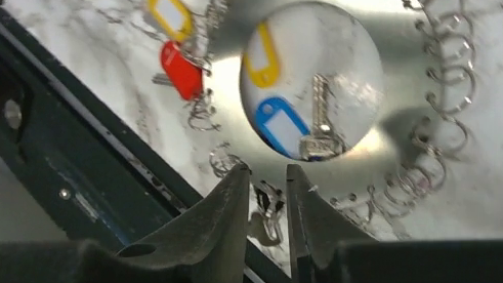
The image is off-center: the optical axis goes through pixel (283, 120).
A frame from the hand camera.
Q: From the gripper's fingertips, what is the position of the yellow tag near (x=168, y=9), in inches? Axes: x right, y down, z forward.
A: (-2.8, -3.7, 4.9)
